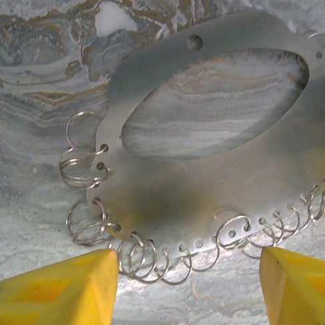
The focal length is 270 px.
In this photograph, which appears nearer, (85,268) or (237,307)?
(85,268)

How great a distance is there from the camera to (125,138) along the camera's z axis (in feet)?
0.485

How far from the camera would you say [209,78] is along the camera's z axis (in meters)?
0.150

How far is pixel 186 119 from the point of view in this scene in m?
0.150

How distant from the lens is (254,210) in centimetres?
15.6

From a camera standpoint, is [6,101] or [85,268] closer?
[85,268]

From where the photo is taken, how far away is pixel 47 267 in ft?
0.260

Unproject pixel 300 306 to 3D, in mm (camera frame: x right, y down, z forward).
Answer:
(33, 35, 61)

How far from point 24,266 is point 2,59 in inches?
4.24

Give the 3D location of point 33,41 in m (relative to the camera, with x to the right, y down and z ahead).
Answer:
(-0.065, -0.062, 0.140)

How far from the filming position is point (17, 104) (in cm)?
14.1

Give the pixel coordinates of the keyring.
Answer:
(246,221)

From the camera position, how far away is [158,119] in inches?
5.86

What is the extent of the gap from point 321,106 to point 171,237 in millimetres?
120

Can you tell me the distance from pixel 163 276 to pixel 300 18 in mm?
174

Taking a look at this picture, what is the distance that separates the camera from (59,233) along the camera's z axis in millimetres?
147

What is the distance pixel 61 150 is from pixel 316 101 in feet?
0.489
